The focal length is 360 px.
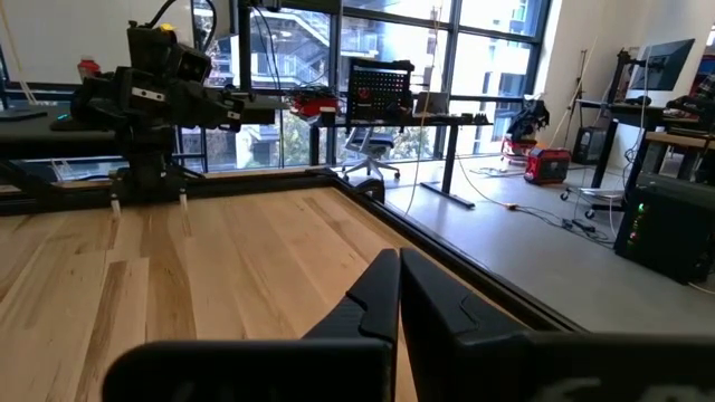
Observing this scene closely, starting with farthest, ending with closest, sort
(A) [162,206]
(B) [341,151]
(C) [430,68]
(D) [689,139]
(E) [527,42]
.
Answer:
(E) [527,42] → (C) [430,68] → (B) [341,151] → (D) [689,139] → (A) [162,206]

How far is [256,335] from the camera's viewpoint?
352 mm

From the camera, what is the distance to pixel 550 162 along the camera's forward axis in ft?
13.461

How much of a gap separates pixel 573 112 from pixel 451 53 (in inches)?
71.03

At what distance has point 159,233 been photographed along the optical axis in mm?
545

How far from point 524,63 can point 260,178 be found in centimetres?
495.4

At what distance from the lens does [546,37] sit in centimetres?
453.1

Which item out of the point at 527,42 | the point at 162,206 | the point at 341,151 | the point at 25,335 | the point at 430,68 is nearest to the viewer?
the point at 25,335

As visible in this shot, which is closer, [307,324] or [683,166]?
[307,324]

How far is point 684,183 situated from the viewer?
246.3 centimetres

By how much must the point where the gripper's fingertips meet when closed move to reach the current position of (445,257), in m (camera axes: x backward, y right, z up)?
(-0.401, 0.103, -0.058)

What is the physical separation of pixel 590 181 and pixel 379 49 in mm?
2825

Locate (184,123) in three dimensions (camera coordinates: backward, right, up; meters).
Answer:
(-0.508, -0.252, 0.111)

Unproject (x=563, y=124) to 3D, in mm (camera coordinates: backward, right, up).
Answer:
(-4709, 2602, 1020)

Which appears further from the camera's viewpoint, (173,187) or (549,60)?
(549,60)

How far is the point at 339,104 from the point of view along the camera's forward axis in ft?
8.941

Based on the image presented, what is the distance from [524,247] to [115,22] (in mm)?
3377

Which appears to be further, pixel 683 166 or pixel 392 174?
pixel 392 174

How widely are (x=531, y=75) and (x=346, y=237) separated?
5.127m

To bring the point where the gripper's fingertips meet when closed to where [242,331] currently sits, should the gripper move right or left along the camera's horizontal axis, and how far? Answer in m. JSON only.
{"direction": "left", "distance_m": 0.130}

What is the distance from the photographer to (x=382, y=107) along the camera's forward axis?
2582 mm

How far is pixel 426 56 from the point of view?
13.667 ft

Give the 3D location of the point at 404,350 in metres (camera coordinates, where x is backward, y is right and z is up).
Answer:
(-0.346, 0.039, -0.141)

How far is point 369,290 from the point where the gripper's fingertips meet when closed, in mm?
35

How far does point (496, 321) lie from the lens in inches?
2.49

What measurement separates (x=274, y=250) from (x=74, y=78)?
9.747 ft

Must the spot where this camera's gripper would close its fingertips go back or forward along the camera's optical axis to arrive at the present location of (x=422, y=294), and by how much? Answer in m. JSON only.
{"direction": "back", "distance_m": 0.033}
